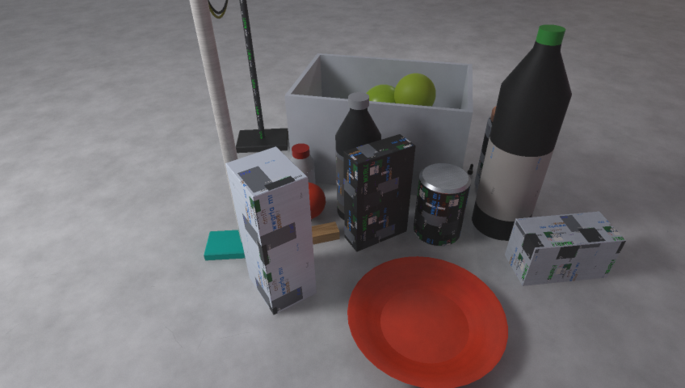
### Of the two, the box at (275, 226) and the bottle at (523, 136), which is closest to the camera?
the box

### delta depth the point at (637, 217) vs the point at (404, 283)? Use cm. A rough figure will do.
around 11 centimeters

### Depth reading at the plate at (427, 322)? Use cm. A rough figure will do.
around 56 centimeters

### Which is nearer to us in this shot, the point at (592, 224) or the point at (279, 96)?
the point at (592, 224)

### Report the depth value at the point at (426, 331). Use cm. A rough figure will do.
around 55 centimeters

